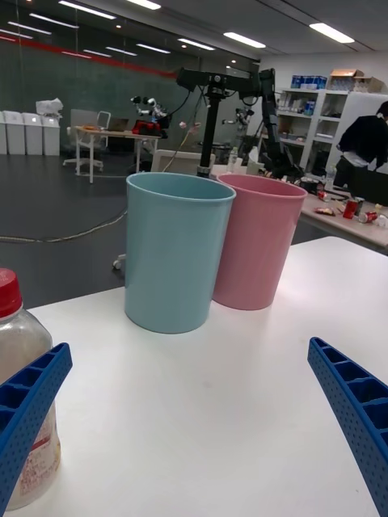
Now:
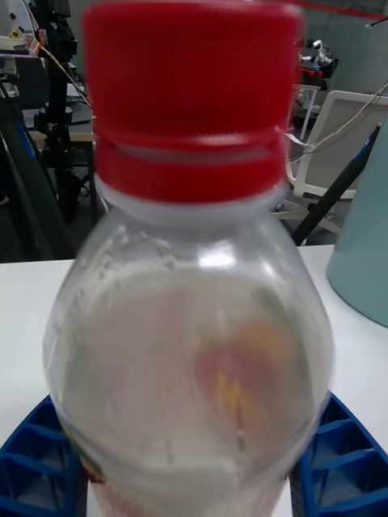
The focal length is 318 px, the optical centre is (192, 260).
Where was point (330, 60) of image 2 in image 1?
[164, 115]
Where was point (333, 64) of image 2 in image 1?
[168, 117]
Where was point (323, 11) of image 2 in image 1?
[152, 74]
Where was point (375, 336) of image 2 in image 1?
[148, 337]
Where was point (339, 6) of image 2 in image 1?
[165, 71]
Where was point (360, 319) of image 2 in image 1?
[141, 329]
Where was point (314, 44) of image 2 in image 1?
[149, 101]
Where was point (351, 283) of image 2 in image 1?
[133, 308]
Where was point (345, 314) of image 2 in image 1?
[132, 328]
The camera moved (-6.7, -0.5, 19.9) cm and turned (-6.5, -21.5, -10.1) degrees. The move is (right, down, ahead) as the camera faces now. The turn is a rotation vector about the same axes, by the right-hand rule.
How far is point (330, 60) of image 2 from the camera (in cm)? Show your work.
In image 1: (164, 115)
Lens distortion: small
Without the rotation = (164, 115) rotated by (6.5, 21.5, 10.1) degrees = (321, 67)
Shift in x = 321 - 330 = -9 px, too small to triangulate
Estimated depth ≈ 478.3 cm
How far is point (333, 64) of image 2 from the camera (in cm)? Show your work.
In image 1: (168, 117)
Lens distortion: small
Without the rotation = (168, 117) rotated by (6.5, 21.5, 10.1) degrees = (325, 69)
Shift in x = 325 - 333 = -8 px, too small to triangulate
Estimated depth ≈ 487.6 cm
